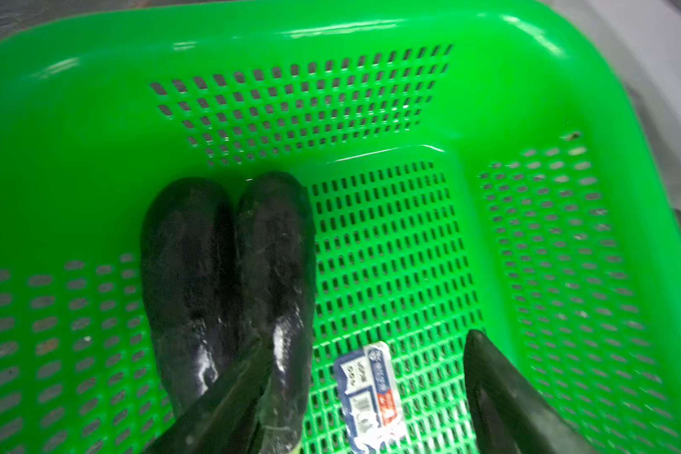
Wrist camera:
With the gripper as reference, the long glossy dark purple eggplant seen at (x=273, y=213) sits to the left.
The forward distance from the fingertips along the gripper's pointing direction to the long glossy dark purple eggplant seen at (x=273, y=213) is 2.4 inches.
